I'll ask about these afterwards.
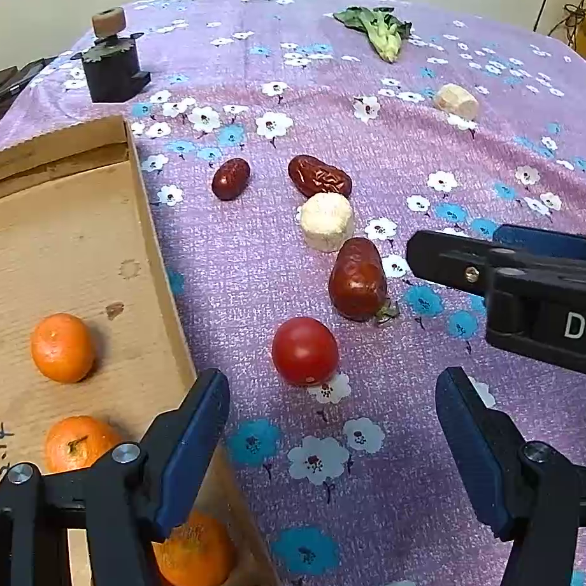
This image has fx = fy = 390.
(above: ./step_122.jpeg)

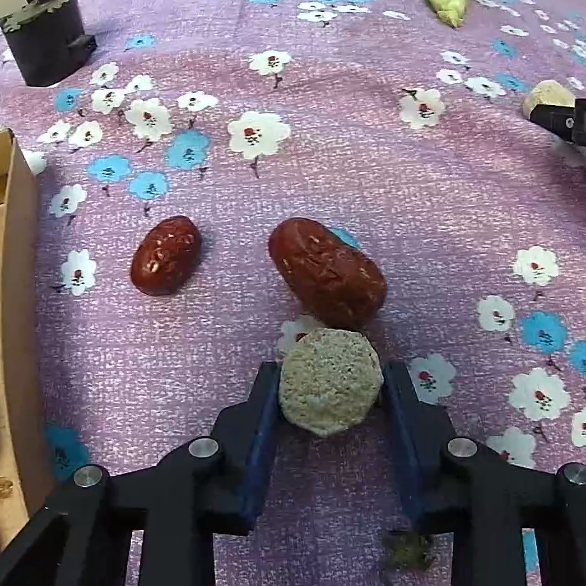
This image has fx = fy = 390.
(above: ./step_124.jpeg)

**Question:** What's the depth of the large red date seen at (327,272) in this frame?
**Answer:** The distance from the camera to the large red date seen at (327,272) is 12.3 cm.

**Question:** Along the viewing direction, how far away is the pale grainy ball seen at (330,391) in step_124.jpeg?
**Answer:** From the look of it, the pale grainy ball seen at (330,391) in step_124.jpeg is 10.5 cm from the camera.

